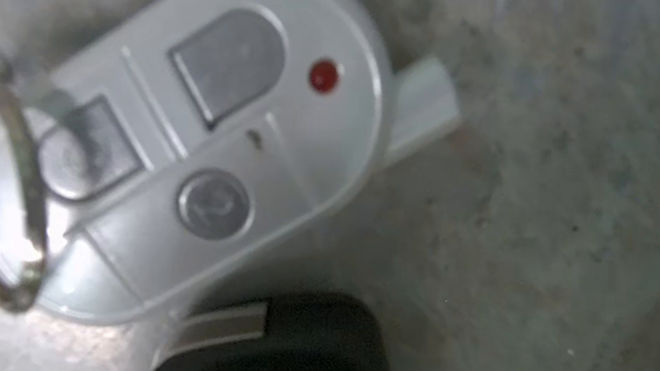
gripper aperture needed for the grey key at column 231, row 57 (mm)? Leave out the unit. 13
